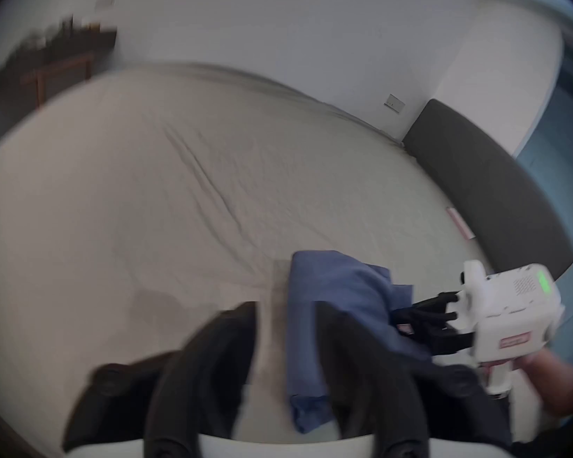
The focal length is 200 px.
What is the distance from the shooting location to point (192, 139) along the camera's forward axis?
332 millimetres

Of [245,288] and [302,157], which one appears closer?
[245,288]

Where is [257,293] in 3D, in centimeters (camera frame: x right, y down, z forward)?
(-3.1, 7.1, 20.8)

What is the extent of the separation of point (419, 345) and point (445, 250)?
45.4 centimetres

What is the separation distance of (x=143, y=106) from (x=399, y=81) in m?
1.544

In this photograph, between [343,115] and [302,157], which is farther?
[343,115]

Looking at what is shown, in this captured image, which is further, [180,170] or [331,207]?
[331,207]

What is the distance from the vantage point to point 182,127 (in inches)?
13.59

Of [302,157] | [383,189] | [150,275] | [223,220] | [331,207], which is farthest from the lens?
[383,189]

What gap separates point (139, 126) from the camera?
29.7cm

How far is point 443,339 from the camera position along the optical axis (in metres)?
0.160

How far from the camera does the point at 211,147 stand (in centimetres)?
33.7

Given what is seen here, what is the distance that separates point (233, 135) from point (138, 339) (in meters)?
0.406

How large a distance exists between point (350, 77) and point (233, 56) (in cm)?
75.2

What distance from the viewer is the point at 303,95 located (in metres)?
1.009

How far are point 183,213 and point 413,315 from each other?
0.324 m

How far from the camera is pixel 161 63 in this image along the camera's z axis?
2.193 ft

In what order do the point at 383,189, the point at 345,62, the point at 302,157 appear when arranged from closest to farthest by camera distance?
the point at 302,157, the point at 383,189, the point at 345,62

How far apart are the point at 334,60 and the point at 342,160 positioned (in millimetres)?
930

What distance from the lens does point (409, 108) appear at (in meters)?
1.174

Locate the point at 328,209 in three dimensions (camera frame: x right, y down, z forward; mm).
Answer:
(77, -34, 355)

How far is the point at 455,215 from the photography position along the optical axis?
0.814 metres

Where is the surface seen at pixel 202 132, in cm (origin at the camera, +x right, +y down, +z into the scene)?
(-17.7, -20.1, 36.0)
